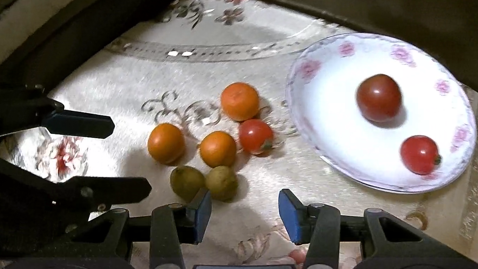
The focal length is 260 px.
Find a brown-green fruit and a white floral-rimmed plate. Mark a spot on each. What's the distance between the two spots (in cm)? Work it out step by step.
Brown-green fruit: pixel (221, 181), depth ≈ 18.6 cm
White floral-rimmed plate: pixel (324, 78), depth ≈ 24.4 cm
Difference across the image ≈ 13.0 cm
Depth difference = 24.4 - 18.6 = 5.8 cm
Total distance = √(difference across the image² + depth difference²) = √(13.0² + 5.8²) = 14.2 cm
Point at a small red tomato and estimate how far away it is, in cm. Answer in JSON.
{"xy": [420, 155], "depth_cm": 16.2}
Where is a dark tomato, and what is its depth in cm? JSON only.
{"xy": [379, 95], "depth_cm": 18.9}
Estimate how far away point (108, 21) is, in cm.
33.7
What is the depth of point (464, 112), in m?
0.178
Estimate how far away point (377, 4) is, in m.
0.249
